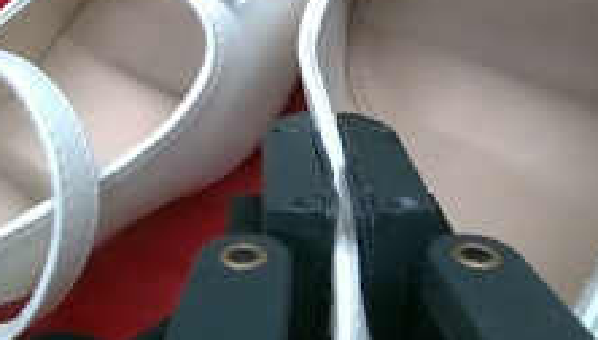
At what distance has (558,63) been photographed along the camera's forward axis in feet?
0.418

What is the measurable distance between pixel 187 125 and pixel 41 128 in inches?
1.17

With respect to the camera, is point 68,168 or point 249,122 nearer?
point 68,168

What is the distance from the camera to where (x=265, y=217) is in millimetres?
81

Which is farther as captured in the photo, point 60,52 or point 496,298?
point 60,52

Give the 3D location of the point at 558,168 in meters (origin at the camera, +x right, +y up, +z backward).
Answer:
(0.055, 0.000, -0.126)

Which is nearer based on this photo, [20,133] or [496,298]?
[496,298]

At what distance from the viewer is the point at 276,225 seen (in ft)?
0.264

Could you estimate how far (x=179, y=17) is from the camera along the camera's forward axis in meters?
0.154

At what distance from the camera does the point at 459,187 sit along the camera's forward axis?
0.449 ft

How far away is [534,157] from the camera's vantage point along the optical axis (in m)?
0.130

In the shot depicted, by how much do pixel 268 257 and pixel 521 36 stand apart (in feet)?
0.292

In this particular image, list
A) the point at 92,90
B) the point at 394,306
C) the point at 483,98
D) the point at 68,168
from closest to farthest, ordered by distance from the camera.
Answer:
the point at 394,306
the point at 68,168
the point at 483,98
the point at 92,90

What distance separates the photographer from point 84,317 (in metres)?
0.181

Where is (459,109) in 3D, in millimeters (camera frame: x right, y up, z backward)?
(38, 15, -141)

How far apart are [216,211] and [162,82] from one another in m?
0.039

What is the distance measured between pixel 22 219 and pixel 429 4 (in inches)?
4.05

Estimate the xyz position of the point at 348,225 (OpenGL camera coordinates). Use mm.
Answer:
(7, -8, -87)

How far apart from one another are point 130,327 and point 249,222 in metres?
0.104

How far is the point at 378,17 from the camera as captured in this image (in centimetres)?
14.9

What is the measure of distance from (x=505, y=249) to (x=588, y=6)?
0.071 meters

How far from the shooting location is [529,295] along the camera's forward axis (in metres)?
0.066

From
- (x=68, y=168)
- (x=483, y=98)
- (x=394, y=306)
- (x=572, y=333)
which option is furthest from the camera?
(x=483, y=98)
